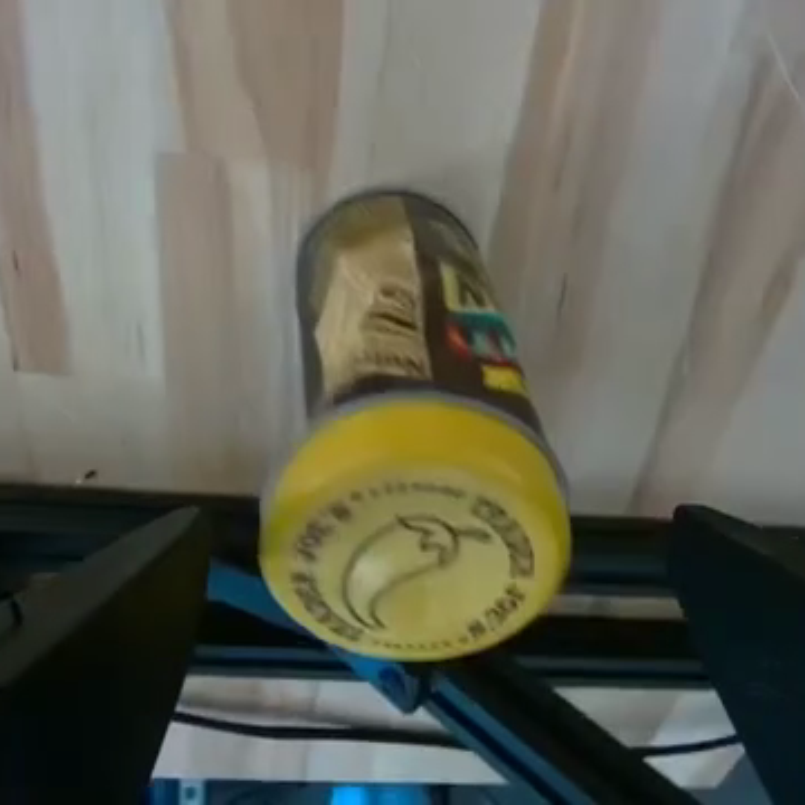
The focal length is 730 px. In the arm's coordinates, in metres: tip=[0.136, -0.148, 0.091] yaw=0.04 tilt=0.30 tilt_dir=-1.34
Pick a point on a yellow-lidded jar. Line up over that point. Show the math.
Yellow-lidded jar: at (412, 484)
Where the gripper would land: (442, 535)
Offset right in the image ≈ -0.005 m
Offset up in the image ≈ 0.010 m
Image right, in the arm's axes = (cos(yaw), sin(yaw)) = (cos(0.04), sin(0.04)) = (0.999, 0.040)
Image up, in the arm's axes = (-sin(yaw), cos(yaw)) = (-0.040, 0.999)
Move = offset right × image right + offset up × image up = -0.005 × (0.999, 0.040) + 0.010 × (-0.040, 0.999) = (-0.005, 0.010) m
New position = tip + move = (0.136, -0.148) + (-0.005, 0.010) = (0.131, -0.138) m
Length of the move = √((-0.005)² + 0.010²) = 0.011 m
Lined up before moving (within 0.02 m)? 0.011 < 0.02, so yes
